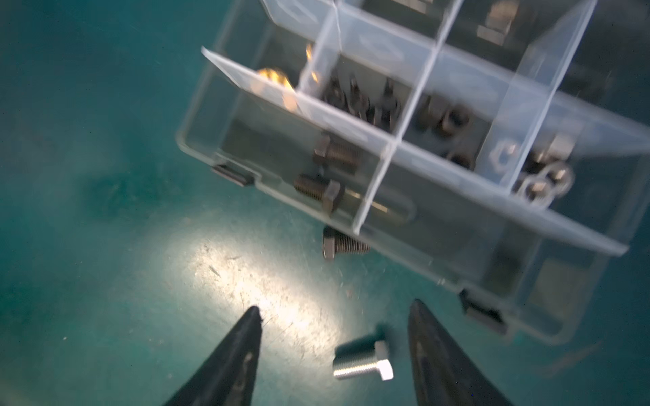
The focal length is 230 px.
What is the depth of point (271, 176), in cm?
21.2
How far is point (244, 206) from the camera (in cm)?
21.5
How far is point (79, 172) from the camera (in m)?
0.231
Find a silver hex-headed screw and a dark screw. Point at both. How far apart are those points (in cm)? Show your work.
Silver hex-headed screw: pixel (362, 362), depth ≈ 19.0 cm
Dark screw: pixel (343, 244), depth ≈ 18.9 cm
Gap across the image ≈ 9.4 cm
Depth gap = 19.0 - 18.9 = 0.1 cm
Distance = sqrt(gap across the image^2 + depth gap^2) = sqrt(9.4^2 + 0.1^2) = 9.4 cm
